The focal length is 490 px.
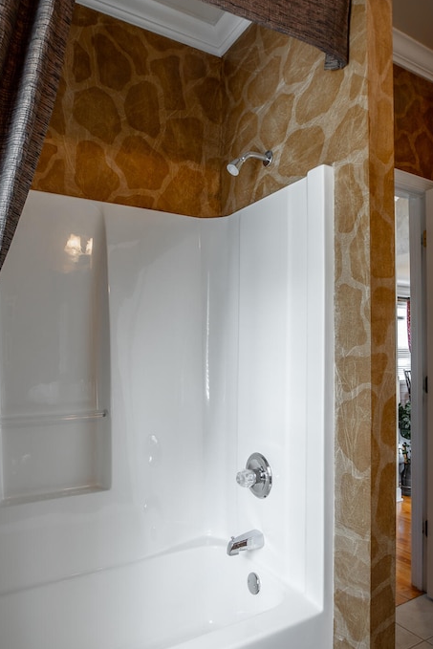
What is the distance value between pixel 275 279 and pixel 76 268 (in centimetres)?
78

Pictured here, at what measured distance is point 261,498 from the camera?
1.81m

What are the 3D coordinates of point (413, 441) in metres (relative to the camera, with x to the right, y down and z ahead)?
(1.03, 0.61, 2.50)

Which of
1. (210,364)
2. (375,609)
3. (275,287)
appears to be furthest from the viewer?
(210,364)

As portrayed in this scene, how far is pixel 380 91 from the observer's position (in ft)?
5.13

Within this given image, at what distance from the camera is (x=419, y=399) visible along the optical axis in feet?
8.13

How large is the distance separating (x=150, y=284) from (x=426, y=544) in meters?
1.86

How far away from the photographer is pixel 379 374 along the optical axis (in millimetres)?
1470

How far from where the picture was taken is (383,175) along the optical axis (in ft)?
5.05

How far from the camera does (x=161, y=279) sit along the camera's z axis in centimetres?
212

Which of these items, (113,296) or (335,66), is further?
(113,296)

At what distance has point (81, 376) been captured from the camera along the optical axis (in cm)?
197

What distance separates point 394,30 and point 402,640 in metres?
2.68

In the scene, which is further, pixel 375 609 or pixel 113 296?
pixel 113 296

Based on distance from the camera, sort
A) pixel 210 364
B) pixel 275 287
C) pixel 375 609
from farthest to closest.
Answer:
pixel 210 364
pixel 275 287
pixel 375 609

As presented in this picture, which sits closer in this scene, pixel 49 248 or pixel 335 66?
pixel 335 66

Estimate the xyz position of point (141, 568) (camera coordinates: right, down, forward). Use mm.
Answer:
(-295, 967, 1920)

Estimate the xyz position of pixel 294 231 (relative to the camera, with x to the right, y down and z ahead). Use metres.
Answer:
(0.27, -0.32, 1.73)

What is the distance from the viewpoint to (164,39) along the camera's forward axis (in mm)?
2296

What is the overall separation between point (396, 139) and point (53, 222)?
1586mm

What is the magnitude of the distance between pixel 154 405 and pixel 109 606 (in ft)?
2.55

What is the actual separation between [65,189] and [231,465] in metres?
1.32

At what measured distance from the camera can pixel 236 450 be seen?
202 centimetres
